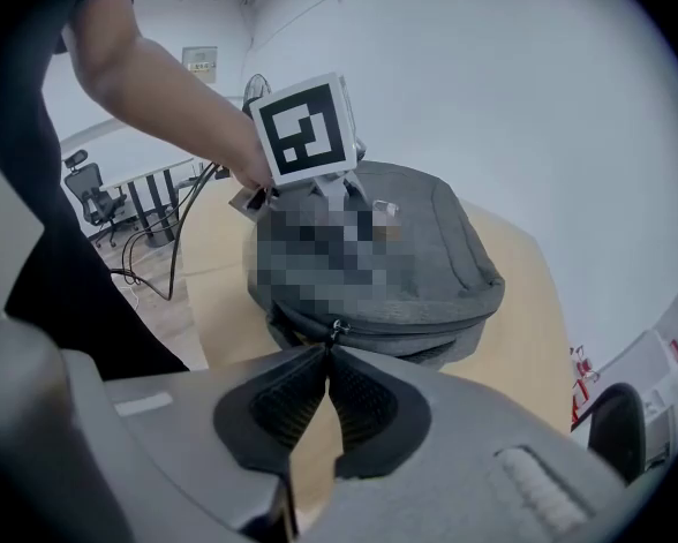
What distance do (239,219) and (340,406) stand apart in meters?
0.341

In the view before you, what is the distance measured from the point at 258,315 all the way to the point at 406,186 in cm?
35.7

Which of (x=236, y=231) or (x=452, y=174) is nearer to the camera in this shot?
(x=236, y=231)

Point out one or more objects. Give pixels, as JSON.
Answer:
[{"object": "bag", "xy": [421, 261]}]

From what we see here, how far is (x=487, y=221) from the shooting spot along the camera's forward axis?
50.6 centimetres

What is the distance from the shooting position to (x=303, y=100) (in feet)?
0.280

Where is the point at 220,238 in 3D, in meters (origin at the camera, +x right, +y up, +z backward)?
(-0.200, 0.055, -0.255)

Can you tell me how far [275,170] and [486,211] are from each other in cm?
87.5

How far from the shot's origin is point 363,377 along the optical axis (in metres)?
0.074

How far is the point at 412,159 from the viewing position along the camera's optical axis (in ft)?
2.596

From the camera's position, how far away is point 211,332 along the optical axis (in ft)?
0.495

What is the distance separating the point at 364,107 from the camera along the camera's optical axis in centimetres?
79.9

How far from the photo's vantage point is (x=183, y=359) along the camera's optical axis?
748 mm

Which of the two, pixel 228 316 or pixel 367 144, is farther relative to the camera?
pixel 367 144

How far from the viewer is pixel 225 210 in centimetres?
32.6

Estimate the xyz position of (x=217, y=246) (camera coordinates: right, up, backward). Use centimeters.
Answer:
(-19.4, 3.9, -24.0)

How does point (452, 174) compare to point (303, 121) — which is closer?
point (303, 121)

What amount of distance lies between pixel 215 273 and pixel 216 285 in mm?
21
